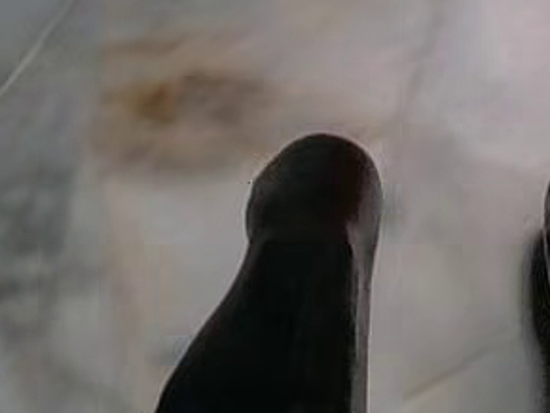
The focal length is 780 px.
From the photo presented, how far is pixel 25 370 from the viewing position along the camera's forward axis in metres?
0.725

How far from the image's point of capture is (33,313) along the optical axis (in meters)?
0.717

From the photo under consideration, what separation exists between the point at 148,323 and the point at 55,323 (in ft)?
0.268

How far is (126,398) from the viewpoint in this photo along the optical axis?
708mm

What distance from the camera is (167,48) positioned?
664 millimetres

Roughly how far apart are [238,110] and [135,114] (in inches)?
3.44

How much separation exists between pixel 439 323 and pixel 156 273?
9.52 inches

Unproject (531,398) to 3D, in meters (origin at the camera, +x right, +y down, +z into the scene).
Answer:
(0.212, 0.160, 0.630)

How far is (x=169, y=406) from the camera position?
6.4cm

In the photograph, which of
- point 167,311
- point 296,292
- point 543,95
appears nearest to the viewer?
point 296,292

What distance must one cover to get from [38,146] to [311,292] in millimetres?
665

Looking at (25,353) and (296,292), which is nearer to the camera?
(296,292)

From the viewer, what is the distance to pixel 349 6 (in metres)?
0.626

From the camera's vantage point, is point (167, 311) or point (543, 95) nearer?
point (543, 95)

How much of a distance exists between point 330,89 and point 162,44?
0.147 meters

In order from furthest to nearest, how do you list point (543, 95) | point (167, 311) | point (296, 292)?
point (167, 311)
point (543, 95)
point (296, 292)

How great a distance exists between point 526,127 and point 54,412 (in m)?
0.473

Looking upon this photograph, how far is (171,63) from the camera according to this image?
2.180 feet

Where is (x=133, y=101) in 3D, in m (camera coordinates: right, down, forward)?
(-0.116, -0.089, 0.676)

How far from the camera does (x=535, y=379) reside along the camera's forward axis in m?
0.628

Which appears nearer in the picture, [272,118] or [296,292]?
[296,292]

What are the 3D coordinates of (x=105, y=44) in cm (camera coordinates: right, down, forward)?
(-14.1, -13.7, 67.7)

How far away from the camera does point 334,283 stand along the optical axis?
70 millimetres
